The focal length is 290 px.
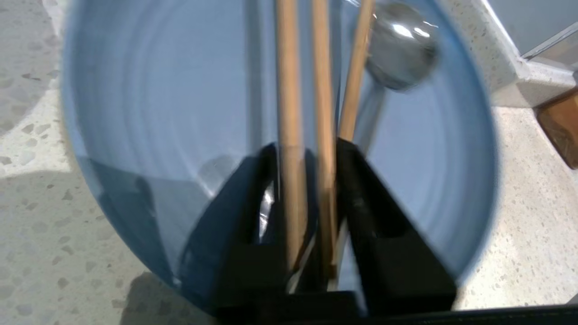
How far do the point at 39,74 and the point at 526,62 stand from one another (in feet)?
1.062

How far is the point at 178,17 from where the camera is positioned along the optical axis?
138mm

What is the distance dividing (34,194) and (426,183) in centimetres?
17.8

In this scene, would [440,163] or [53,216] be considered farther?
[440,163]

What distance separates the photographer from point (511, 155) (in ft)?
0.842

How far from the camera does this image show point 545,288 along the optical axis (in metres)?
0.201

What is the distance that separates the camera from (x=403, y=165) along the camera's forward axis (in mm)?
166

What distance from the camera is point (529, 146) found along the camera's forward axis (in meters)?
0.281

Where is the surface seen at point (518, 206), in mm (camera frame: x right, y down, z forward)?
(182, 31, 228)

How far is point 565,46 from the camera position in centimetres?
23.4

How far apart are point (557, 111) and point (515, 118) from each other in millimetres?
53

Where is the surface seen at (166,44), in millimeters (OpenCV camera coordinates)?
(-54, -54, 130)

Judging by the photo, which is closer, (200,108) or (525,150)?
(200,108)

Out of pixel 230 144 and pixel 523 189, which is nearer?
pixel 230 144

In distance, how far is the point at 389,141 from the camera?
0.170 metres

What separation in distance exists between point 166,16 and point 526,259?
0.271 meters

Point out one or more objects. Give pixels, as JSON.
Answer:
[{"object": "long thin chopsticks", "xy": [289, 113]}, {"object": "rounded metal spoon", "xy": [399, 45]}]

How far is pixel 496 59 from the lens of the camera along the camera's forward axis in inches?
9.53
